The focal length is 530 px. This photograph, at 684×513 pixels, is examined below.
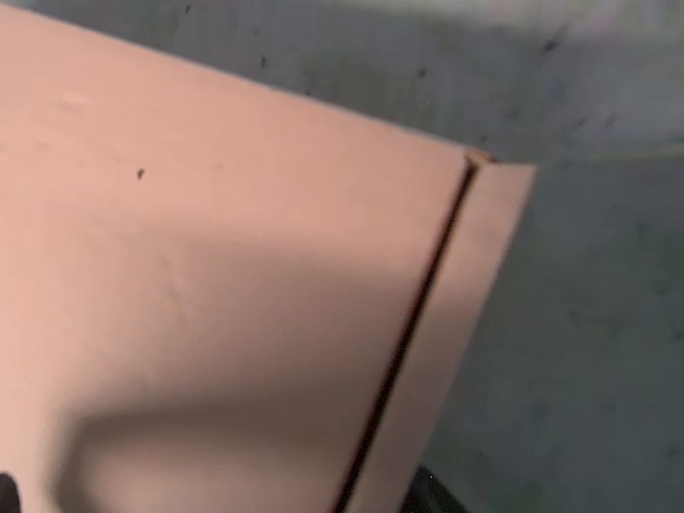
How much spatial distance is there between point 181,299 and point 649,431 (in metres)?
0.084

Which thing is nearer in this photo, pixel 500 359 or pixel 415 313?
pixel 415 313

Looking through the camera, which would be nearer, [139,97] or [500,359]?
[139,97]

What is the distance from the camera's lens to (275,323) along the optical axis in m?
0.084

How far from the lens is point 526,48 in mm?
117

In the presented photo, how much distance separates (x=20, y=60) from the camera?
0.319ft

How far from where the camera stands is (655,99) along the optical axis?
0.370 ft

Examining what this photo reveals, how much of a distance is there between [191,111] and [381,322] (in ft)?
0.143

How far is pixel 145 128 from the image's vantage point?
0.089 m

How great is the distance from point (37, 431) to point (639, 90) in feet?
0.419

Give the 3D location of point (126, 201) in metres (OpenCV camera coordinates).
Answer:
(-0.039, -0.009, 0.091)

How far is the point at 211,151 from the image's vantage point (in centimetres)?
8.6

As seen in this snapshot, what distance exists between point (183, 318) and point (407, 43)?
76mm

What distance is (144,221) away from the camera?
90mm

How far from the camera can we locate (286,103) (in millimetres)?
82

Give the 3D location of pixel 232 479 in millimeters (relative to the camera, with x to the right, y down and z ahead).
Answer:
(-18, 32, 86)

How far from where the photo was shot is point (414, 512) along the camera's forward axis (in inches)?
3.74

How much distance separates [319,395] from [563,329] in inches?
2.20

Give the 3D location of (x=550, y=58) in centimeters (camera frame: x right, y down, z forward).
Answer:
(3.9, -3.7, 11.6)

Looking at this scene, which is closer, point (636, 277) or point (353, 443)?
point (353, 443)

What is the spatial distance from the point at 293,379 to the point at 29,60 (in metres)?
0.080
